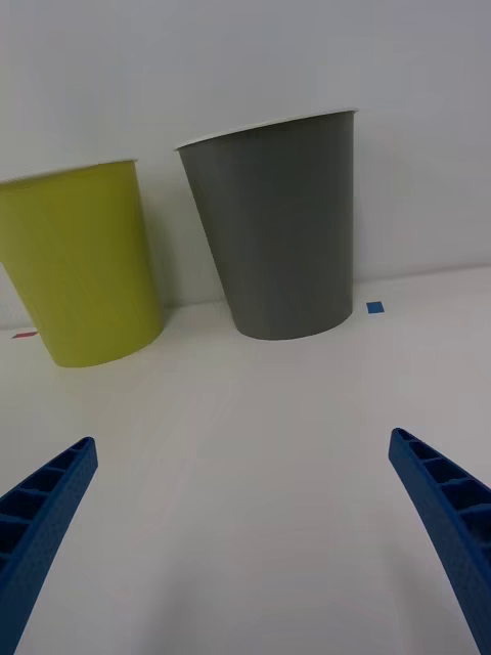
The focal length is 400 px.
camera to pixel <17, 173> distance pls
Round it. 61 centimetres
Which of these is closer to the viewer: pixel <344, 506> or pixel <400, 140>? Pixel <344, 506>
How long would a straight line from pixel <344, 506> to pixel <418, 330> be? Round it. 26 centimetres
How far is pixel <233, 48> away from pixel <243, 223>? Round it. 26 centimetres
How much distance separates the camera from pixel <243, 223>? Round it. 42 centimetres
